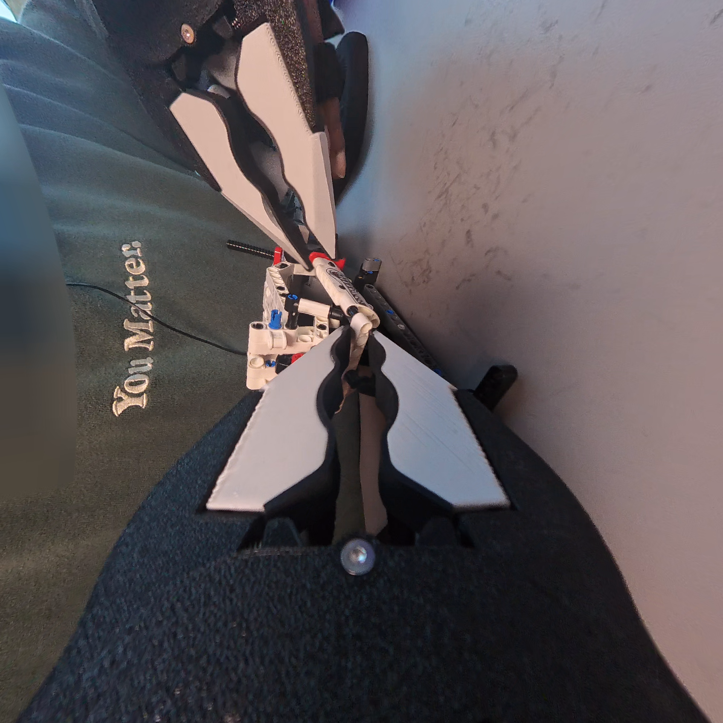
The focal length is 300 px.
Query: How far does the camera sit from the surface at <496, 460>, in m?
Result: approx. 0.073m
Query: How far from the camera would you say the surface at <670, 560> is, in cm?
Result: approx. 7.6cm
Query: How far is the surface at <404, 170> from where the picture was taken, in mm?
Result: approx. 207mm
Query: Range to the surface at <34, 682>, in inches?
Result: approx. 5.4in
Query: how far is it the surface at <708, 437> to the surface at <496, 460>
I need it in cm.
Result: approx. 4.8cm
